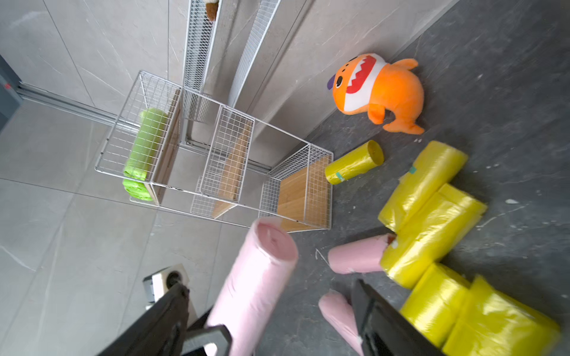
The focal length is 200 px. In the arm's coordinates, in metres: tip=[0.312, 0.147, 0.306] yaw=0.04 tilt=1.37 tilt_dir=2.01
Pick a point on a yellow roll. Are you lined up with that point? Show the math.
Yellow roll: pixel (365, 157)
Where the gripper would land if it went straight down: (509, 321)
Gap right in the image ≈ -0.078 m
Gap up in the image ≈ 0.260 m
Image right, in the arm's axes = (cos(yaw), sin(yaw)) = (cos(0.04), sin(0.04)) = (0.999, 0.040)
Image up, in the arm's axes = (-sin(yaw), cos(yaw)) = (-0.040, 0.999)
Move = gap right · image right + gap up · image up = -0.078 · (0.999, 0.040) + 0.260 · (-0.040, 0.999) = (-0.088, 0.257) m
Target = tip + move = (0.312, 0.147) + (-0.088, 0.257) = (0.224, 0.404) m
Distance to move = √((-0.088)² + 0.257²) = 0.272 m
Lined up (within 0.02 m)? 0.272 ≥ 0.02, so no
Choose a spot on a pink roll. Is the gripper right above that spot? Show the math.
Pink roll: pixel (238, 318)
Where the gripper would land if it went straight down: (509, 321)
Gap right in the image ≈ -0.091 m
Gap up in the image ≈ -0.002 m
Image right, in the arm's axes = (cos(yaw), sin(yaw)) = (cos(0.04), sin(0.04)) = (0.999, 0.040)
Image up, in the arm's axes = (-sin(yaw), cos(yaw)) = (-0.040, 0.999)
Move = gap right · image right + gap up · image up = -0.091 · (0.999, 0.040) + (-0.002) · (-0.040, 0.999) = (-0.091, -0.006) m
Target = tip + move = (0.312, 0.147) + (-0.091, -0.006) = (0.221, 0.141) m
Distance to move = √((-0.091)² + (-0.006)²) = 0.091 m
Lined up (within 0.02 m)? 0.091 ≥ 0.02, so no
